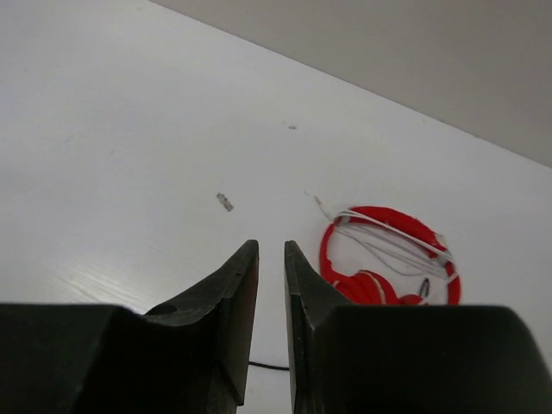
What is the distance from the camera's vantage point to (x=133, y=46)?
571mm

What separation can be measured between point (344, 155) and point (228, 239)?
221mm

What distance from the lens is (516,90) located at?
493 mm

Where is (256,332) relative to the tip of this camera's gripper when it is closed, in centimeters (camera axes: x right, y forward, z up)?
(-2.5, 23.6, -12.7)

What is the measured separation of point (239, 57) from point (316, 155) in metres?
0.238

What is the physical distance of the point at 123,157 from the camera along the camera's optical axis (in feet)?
1.536

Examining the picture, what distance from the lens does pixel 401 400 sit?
0.094 ft

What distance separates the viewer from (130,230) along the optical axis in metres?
0.421

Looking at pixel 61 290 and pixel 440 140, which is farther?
pixel 440 140

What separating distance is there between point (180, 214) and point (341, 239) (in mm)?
213

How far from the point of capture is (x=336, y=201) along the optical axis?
482mm

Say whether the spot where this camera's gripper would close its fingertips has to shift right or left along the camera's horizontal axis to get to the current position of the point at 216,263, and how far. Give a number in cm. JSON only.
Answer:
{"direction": "left", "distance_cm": 7.6}

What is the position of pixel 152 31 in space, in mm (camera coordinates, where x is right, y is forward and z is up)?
(-232, 593, 306)

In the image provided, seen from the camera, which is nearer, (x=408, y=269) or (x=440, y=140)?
(x=408, y=269)

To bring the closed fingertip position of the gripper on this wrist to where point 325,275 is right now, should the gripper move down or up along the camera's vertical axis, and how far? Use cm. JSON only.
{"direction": "down", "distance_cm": 6.3}

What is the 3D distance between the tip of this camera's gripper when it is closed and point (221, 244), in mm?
291

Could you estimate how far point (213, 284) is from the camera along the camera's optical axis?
94 mm

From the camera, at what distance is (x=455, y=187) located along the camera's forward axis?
523 millimetres

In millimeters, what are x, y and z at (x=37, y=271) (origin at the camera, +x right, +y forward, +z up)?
(-283, 384, -77)

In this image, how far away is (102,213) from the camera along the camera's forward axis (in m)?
0.426

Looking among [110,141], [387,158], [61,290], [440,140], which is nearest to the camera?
[61,290]

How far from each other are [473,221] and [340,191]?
205mm

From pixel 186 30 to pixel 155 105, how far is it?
18.7 centimetres

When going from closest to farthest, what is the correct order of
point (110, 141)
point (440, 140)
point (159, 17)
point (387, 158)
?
point (110, 141) < point (387, 158) < point (440, 140) < point (159, 17)

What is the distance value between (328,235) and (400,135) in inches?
9.66

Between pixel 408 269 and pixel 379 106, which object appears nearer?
pixel 408 269

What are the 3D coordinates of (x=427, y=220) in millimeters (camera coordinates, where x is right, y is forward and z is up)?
(208, 488, -23)
